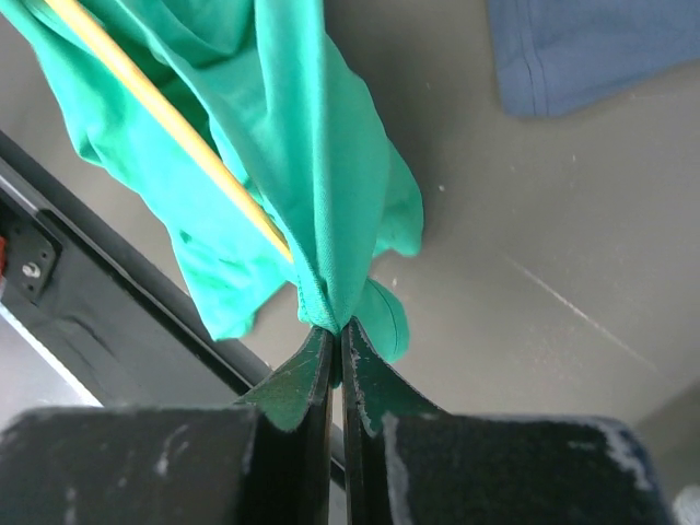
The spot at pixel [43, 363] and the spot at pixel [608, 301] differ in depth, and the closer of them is the spot at pixel [608, 301].
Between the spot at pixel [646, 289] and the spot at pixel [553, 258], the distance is 2 inches.
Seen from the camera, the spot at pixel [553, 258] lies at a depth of 11 inches.
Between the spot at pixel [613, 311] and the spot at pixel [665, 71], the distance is 5 inches.
